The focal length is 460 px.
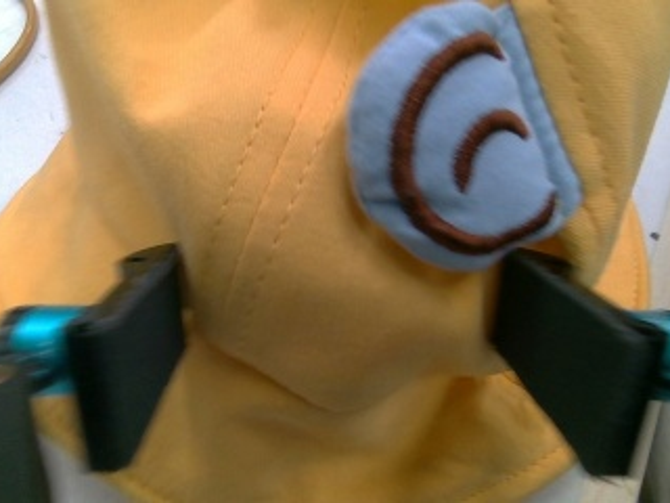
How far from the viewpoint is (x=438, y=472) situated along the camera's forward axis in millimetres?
107

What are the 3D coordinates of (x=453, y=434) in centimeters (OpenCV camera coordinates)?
(2.8, 4.4, 11.0)

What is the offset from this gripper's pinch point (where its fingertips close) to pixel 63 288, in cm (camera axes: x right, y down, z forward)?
(-7.8, 0.3, 1.1)

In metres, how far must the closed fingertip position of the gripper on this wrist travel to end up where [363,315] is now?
0.03

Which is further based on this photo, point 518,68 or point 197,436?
point 197,436

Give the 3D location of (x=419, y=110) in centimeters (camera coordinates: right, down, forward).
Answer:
(1.2, -2.1, 6.9)

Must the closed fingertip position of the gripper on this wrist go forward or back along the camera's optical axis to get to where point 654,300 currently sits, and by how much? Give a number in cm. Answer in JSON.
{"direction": "forward", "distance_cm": 3.5}

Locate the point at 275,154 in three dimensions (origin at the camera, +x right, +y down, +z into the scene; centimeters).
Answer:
(-1.1, -1.7, 8.0)

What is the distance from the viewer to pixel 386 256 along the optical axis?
0.09 meters

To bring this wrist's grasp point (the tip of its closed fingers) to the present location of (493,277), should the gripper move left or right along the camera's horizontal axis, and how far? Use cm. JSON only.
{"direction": "right", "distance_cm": 3.0}

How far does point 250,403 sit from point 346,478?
0.03m

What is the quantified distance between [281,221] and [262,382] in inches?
1.47

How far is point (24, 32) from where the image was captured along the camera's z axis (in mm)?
209

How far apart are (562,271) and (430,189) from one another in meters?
0.03

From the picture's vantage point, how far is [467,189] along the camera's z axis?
74 millimetres

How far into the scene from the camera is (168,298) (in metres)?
0.08

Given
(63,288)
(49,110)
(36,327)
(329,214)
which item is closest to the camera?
(36,327)

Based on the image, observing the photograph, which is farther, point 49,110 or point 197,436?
point 49,110

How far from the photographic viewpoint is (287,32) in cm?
8.4

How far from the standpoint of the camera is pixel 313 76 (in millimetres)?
83

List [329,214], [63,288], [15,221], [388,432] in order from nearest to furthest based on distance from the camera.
[329,214] → [388,432] → [63,288] → [15,221]

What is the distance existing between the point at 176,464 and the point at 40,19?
23.7 cm

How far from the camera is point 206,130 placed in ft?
0.26

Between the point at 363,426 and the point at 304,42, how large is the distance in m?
0.08

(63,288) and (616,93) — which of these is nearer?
(616,93)

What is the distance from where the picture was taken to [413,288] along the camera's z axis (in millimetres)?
84

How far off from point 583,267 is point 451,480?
5.7 cm
